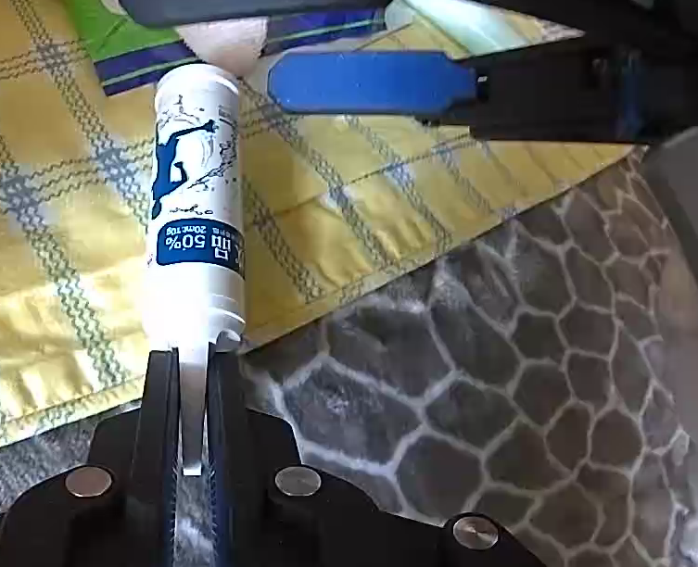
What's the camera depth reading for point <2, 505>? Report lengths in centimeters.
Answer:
Around 9.6 cm
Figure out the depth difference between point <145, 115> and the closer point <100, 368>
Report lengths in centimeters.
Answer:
Around 3.9 cm
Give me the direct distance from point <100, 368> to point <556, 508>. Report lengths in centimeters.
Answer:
Around 14.5 cm
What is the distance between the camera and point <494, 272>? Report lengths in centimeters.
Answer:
Around 19.9 cm
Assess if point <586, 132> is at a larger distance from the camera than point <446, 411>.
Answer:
No
